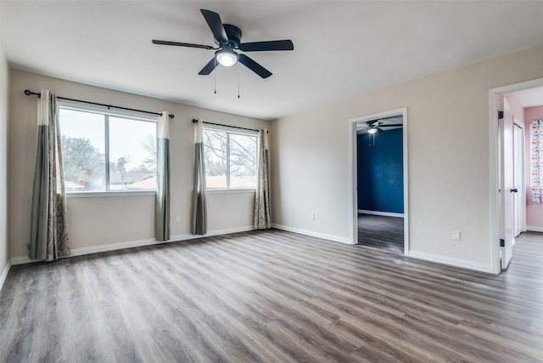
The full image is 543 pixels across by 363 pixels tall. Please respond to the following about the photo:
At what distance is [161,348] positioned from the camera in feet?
5.72

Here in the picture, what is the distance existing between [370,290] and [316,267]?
0.82 meters

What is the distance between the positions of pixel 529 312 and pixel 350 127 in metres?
3.26

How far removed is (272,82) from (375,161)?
18.8 ft

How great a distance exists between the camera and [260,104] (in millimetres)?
4977

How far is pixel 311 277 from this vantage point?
2998mm

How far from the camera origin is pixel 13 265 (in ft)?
11.1

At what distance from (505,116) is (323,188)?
9.18 ft

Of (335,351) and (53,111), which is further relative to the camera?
(53,111)

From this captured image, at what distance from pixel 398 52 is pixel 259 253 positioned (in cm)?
321

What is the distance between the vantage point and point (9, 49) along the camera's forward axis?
2914mm

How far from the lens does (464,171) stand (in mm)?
3275

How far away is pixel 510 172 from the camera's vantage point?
3.57m

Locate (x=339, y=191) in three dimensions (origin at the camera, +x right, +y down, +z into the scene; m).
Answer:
(1.26, 0.19, 4.78)

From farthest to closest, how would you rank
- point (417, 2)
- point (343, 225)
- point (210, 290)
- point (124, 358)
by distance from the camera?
point (343, 225) > point (210, 290) > point (417, 2) > point (124, 358)

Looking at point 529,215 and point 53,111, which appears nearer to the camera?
point 53,111

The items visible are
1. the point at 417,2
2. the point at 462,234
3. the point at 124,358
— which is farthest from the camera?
the point at 462,234

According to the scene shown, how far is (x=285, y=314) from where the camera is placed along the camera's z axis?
2.17 meters

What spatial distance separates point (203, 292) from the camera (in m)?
2.62

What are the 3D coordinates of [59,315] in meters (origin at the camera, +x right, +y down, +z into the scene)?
(-1.77, 1.12, 2.17)

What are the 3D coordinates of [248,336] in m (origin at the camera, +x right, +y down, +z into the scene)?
(-0.17, 1.12, 1.88)

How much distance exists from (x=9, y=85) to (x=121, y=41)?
1.99m

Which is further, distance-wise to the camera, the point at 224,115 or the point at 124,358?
the point at 224,115
